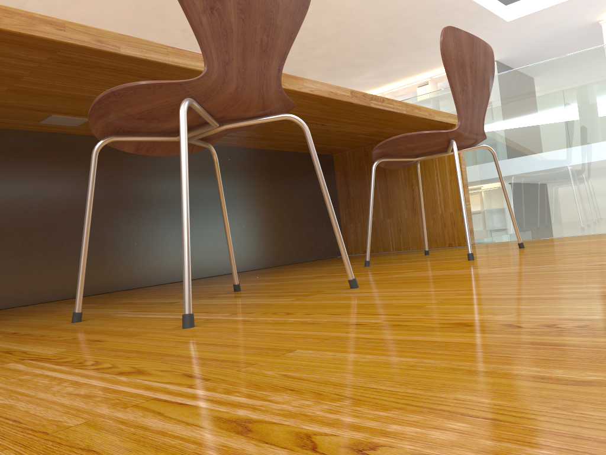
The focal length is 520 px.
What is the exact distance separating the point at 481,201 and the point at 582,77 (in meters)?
0.66

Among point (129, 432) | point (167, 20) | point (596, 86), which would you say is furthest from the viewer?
point (167, 20)

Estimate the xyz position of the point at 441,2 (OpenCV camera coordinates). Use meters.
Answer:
(1.70, -2.78, 6.47)

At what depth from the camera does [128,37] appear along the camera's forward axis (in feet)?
3.86

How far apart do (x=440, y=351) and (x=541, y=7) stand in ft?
25.0

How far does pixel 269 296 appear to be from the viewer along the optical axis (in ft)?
3.57

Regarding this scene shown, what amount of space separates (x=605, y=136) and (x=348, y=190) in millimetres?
1218

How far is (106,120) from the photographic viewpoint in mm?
992

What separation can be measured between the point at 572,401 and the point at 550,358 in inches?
3.9

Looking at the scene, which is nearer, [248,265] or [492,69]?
[492,69]

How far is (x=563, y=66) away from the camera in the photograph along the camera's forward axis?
224 centimetres

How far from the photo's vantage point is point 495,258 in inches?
57.1

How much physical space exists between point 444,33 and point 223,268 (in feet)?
4.16

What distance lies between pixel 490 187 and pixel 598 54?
687 mm

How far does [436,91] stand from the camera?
8.45ft

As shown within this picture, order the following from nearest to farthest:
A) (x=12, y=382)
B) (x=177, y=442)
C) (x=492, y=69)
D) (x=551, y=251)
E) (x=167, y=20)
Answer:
1. (x=177, y=442)
2. (x=12, y=382)
3. (x=551, y=251)
4. (x=492, y=69)
5. (x=167, y=20)

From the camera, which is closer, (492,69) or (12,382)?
(12,382)

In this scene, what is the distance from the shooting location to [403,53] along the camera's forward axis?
7957 millimetres

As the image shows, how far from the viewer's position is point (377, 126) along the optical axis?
7.38ft

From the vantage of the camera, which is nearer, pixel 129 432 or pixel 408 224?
pixel 129 432

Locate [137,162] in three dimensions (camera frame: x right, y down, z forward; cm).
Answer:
(-63, -24, 198)

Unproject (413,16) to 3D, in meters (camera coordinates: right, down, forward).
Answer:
(1.44, -2.73, 6.80)

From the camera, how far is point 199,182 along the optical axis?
2186 mm
